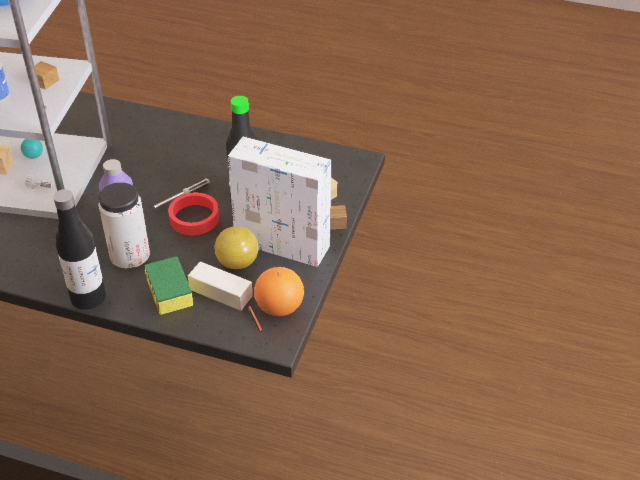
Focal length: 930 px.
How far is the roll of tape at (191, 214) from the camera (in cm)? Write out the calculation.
True span ≈ 9.4 cm
Opposite edges: (169, 214), (218, 214)
Span in pixels = 218 - 169 = 49 px
Distance = focal length × true span / span in pixels = 930 × 9.4 / 49 = 178.4 cm
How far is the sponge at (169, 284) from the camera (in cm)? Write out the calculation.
True span ≈ 6.2 cm
Opposite edges: (151, 290), (186, 279)
Span in pixels = √((186 - 151)² + (290 - 279)²) = 37 px
Distance = focal length × true span / span in pixels = 930 × 6.2 / 37 = 155.8 cm
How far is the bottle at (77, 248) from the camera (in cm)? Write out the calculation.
True span ≈ 5.8 cm
Opposite edges: (58, 253), (94, 245)
Span in pixels = √((94 - 58)² + (253 - 245)²) = 37 px
Distance = focal length × true span / span in pixels = 930 × 5.8 / 37 = 145.8 cm
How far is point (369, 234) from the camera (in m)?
2.93
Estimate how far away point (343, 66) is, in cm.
361.4
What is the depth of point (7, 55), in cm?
176.9
